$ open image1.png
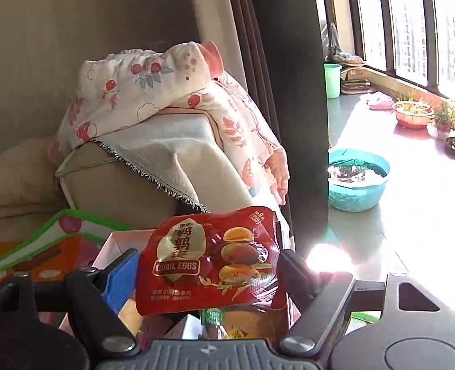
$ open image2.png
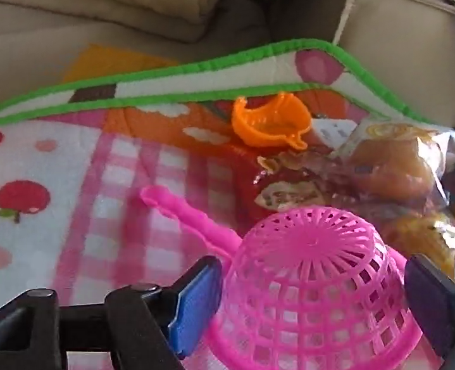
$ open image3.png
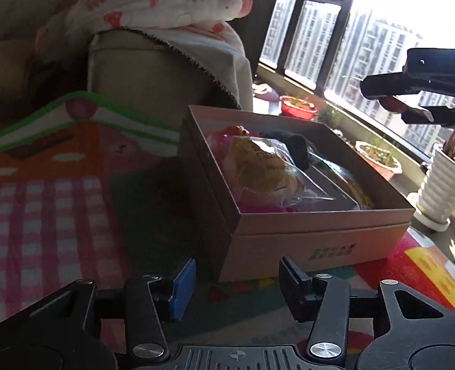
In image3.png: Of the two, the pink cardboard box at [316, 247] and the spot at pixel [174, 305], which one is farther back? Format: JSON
{"estimate": "pink cardboard box at [316, 247]"}
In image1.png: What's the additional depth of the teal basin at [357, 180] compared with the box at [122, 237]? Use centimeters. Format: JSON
{"estimate_cm": 92.4}
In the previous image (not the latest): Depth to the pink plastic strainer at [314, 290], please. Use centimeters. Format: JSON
{"estimate_cm": 13.3}
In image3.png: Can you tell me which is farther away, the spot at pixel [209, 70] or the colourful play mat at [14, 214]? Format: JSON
{"estimate": "spot at pixel [209, 70]"}
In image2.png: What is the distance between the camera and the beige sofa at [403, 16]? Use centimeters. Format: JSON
{"estimate_cm": 39.8}
